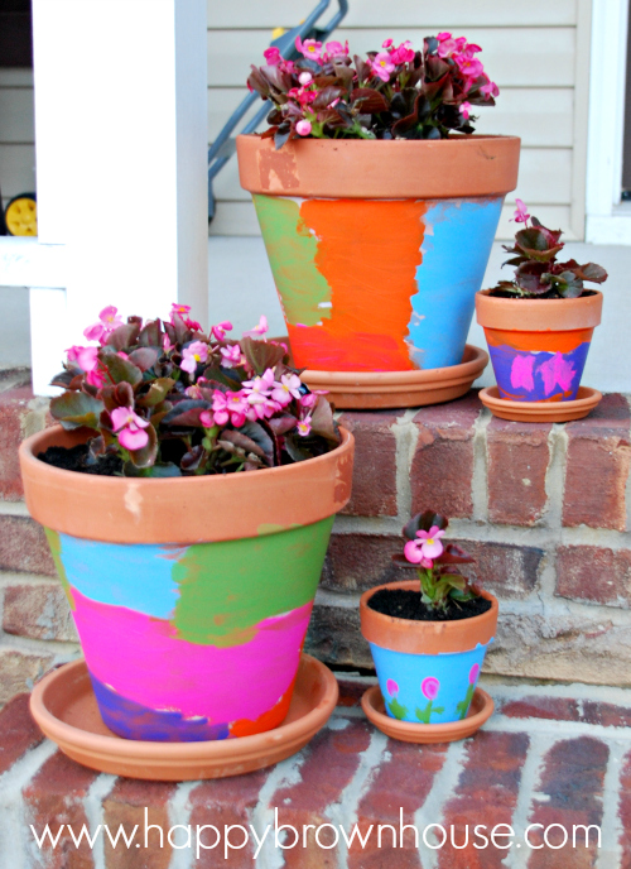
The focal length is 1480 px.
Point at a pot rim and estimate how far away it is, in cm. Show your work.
Position in the image: (183, 498)
Edge pixels: (27, 498), (350, 495)
Size in the image = √((350 − 27)² + (498 − 495)²) = 323 px
True size ≈ 24.1 cm
Depth = focal length × true size / size in the image = 1480 × 24.1 / 323 = 110.4 cm
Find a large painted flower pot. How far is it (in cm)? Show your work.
Position in the image: (189, 586)
Edge pixels: (20, 447), (295, 675)
Size in the image = √((295 − 20)² + (675 − 447)²) = 357 px
True size ≈ 27.3 cm
Depth = focal length × true size / size in the image = 1480 × 27.3 / 357 = 113.2 cm
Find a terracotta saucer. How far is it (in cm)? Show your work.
Position in the image: (174, 758)
Edge pixels: (43, 730), (323, 725)
Size in the image = √((323 − 43)² + (730 − 725)²) = 280 px
True size ≈ 22.3 cm
Depth = focal length × true size / size in the image = 1480 × 22.3 / 280 = 117.9 cm
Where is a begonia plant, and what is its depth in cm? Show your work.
Position in the image: (189, 398)
Edge pixels: (53, 380), (333, 421)
Size in the image = √((333 − 53)² + (421 − 380)²) = 283 px
True size ≈ 21.9 cm
Depth = focal length × true size / size in the image = 1480 × 21.9 / 283 = 114.5 cm
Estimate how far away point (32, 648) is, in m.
1.464
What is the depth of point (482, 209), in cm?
136.8
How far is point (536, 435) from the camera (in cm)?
131.9
